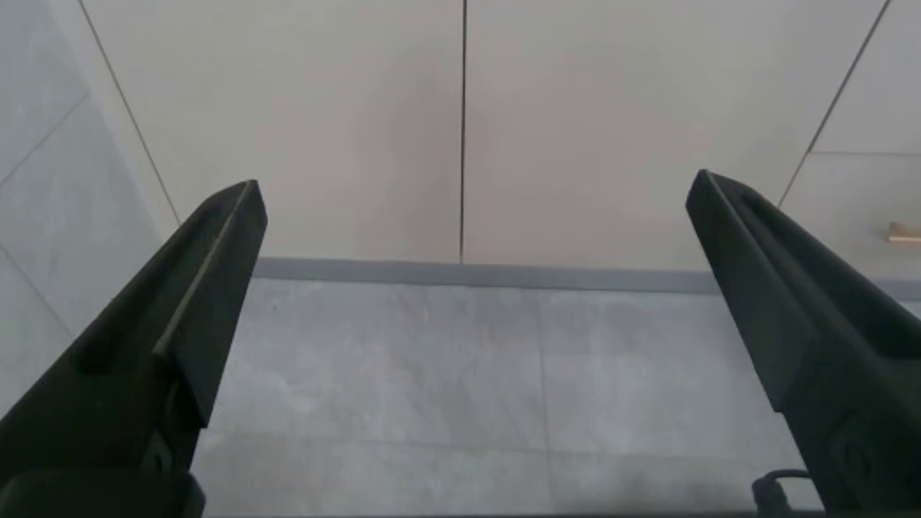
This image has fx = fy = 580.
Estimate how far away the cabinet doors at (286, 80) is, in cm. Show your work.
Actual size: about 41.0 cm
Opposite edges: (118, 80), (462, 80)
Apparent size = 462 - 118 = 344 px
Depth = focal length * actual size / apparent size = 580 * 41.0 / 344 = 69.1 cm
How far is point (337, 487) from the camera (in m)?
0.781
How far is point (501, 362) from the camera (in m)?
0.912
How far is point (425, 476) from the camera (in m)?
0.793
